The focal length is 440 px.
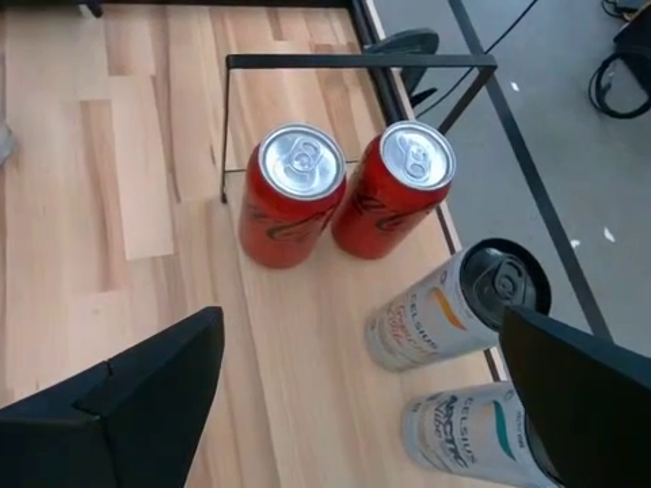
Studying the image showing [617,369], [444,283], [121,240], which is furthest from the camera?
[121,240]

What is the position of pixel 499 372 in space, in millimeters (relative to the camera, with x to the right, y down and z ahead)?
(154, 113, 387)

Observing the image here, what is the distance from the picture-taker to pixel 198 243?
410 mm

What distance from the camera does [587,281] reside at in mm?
1539

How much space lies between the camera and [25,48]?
443 millimetres

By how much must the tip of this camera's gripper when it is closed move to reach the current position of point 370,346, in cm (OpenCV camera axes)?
(2.6, 6.4, 24.6)

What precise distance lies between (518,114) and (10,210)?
181.5 cm

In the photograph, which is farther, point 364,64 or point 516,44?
point 516,44

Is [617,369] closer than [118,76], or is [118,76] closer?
[617,369]

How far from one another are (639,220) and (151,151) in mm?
1894

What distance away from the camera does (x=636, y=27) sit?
1938 millimetres

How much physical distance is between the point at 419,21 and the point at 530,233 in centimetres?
100.6

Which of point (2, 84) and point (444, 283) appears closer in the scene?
point (444, 283)

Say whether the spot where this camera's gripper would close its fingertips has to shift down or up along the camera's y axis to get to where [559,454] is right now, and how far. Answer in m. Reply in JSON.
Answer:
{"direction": "down", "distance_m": 0.022}

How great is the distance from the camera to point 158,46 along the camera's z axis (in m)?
0.483

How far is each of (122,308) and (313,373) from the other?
6.78 inches

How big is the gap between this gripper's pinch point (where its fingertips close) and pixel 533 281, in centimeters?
16.7

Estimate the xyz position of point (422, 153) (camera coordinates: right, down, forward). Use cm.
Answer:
(6.6, -6.1, 29.7)

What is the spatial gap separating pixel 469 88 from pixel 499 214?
129.7cm

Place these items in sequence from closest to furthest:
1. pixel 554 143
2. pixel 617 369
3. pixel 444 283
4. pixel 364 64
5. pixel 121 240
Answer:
pixel 617 369
pixel 444 283
pixel 364 64
pixel 121 240
pixel 554 143

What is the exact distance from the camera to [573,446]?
0.080 metres

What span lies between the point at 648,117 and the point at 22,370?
243.2 cm

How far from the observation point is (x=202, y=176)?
17.21 inches

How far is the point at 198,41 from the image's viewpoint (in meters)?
0.498

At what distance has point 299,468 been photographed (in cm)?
31.9

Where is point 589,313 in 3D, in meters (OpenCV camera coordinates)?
(0.901, 0.238, 1.489)

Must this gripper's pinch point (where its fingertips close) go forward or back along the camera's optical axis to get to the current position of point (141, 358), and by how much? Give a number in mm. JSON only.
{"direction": "back", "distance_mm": 33}
